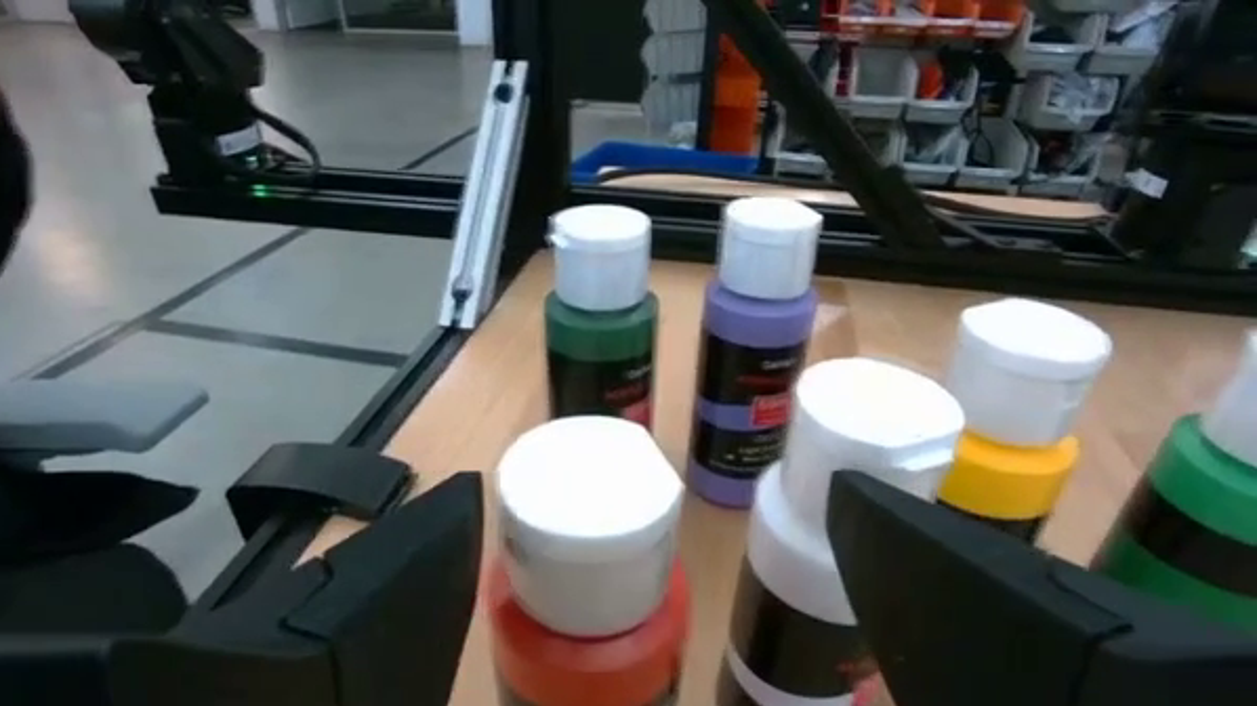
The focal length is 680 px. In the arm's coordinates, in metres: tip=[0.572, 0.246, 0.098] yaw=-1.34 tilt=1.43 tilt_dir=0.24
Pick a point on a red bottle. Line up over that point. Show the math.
Red bottle: at (585, 578)
Where the gripper would land: (652, 498)
Gap right in the picture ~ -0.010 m
Gap up in the picture ~ -0.018 m
Picture right, in the arm's axes = (cos(yaw), sin(yaw)) = (cos(-1.34), sin(-1.34)) = (0.229, -0.973)
Picture up, in the arm's axes = (-sin(yaw), cos(yaw)) = (0.973, 0.229)
Move = gap right * picture right + gap up * picture up = -0.010 * (0.229, -0.973) + (-0.018) * (0.973, 0.229) = (-0.020, 0.006) m
Goal = tip + move = (0.572, 0.246) + (-0.020, 0.006) = (0.552, 0.252) m
Distance to move = sqrt((-0.020)**2 + 0.006**2) = 0.021 m
Already lined up (within 0.02 m)? 0.021 >= 0.02, so no
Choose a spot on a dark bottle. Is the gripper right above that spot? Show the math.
Dark bottle: at (602, 347)
Where the gripper would land: (652, 498)
Gap right in the picture ~ -0.007 m
Gap up in the picture ~ 0.086 m
Picture right, in the arm's axes = (cos(yaw), sin(yaw)) = (cos(-1.34), sin(-1.34)) = (0.229, -0.973)
Picture up, in the arm's axes = (-sin(yaw), cos(yaw)) = (0.973, 0.229)
Move = gap right * picture right + gap up * picture up = -0.007 * (0.229, -0.973) + 0.086 * (0.973, 0.229) = (0.082, 0.027) m
Goal = tip + move = (0.572, 0.246) + (0.082, 0.027) = (0.654, 0.273) m
Distance to move = sqrt(0.082**2 + 0.027**2) = 0.086 m
Lined up (within 0.02 m)? 0.086 >= 0.02, so no
